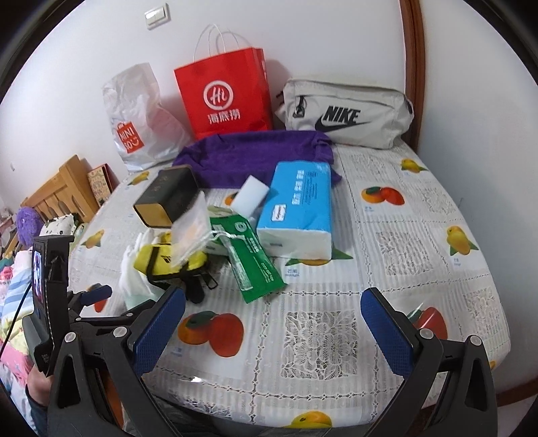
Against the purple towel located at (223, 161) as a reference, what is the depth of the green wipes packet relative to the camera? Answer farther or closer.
Closer.
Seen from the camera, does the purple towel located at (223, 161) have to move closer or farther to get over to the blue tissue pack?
Closer.
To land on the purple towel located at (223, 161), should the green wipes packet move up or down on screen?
Up.
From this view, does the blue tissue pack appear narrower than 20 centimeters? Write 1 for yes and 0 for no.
1
